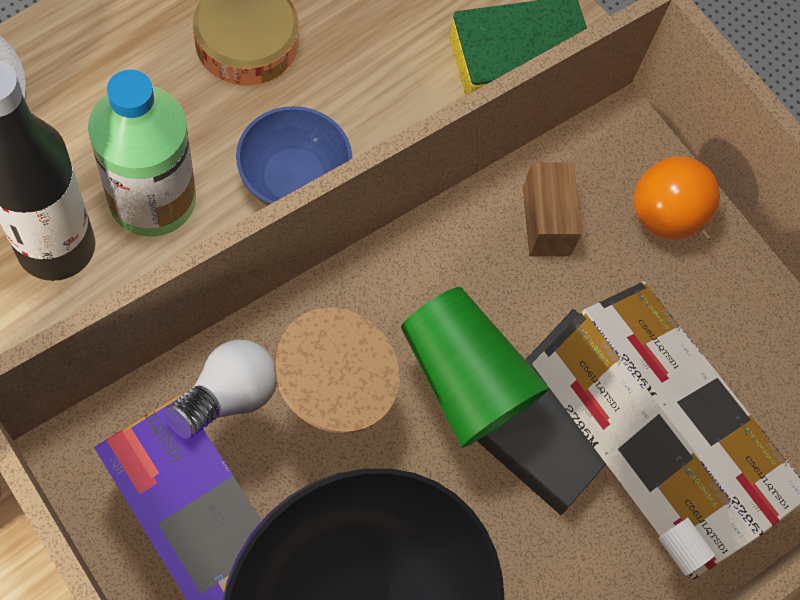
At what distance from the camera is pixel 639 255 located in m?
0.989

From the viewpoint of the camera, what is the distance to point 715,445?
838 mm

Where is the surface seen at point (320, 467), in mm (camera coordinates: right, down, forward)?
(-58, 121, 900)

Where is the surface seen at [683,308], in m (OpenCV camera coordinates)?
(0.222, 0.007, 0.975)

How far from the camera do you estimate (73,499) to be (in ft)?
2.873

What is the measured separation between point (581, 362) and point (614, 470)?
8.1cm

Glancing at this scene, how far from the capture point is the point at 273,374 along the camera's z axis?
0.816 metres

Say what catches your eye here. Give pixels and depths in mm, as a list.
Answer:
- box [182, 501]: 790 mm

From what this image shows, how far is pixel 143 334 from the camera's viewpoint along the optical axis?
87.0 cm

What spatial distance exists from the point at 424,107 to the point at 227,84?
163 millimetres

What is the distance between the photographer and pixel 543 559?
88.9 centimetres

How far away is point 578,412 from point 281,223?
9.88 inches

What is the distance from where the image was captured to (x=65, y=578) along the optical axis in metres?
0.741

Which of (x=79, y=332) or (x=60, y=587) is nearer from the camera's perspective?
(x=79, y=332)

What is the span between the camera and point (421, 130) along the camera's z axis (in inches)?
34.67

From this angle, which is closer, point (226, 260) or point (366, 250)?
point (226, 260)

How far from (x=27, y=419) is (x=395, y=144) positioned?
322mm

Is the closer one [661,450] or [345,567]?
[345,567]
